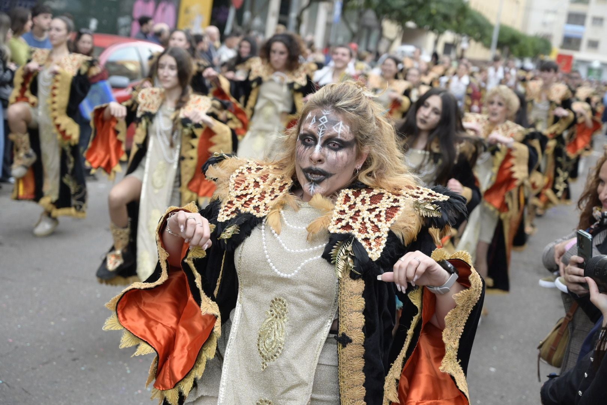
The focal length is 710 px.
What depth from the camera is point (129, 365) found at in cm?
447

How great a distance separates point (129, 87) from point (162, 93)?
4421 mm

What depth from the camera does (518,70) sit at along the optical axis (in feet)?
72.5

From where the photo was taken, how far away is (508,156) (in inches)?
235

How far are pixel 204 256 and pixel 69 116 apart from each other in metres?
4.55

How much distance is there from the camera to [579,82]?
19.2 metres

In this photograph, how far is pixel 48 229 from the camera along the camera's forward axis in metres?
6.90

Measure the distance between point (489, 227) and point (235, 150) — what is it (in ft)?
7.74

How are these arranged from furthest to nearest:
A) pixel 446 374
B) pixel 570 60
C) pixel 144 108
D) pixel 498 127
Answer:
pixel 570 60 → pixel 498 127 → pixel 144 108 → pixel 446 374

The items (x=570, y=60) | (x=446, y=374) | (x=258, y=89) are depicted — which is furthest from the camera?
(x=570, y=60)

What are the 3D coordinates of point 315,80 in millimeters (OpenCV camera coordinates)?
(143, -1470, 8633)

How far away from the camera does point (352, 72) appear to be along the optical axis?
31.7ft

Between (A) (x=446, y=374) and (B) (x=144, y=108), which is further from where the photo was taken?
(B) (x=144, y=108)

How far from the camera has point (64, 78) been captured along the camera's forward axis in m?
6.52

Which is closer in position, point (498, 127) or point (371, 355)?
point (371, 355)

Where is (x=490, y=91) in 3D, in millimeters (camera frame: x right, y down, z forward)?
(1639, -973, 6250)

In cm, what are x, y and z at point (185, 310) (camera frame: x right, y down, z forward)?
(-43, 40, 262)

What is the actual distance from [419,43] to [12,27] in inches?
1632

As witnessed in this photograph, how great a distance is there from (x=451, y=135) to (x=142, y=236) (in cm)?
227

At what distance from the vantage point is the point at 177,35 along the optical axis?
7.30 m

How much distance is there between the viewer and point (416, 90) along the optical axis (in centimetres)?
1034

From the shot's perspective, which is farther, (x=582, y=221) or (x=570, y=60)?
(x=570, y=60)

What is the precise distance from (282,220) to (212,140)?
8.67ft
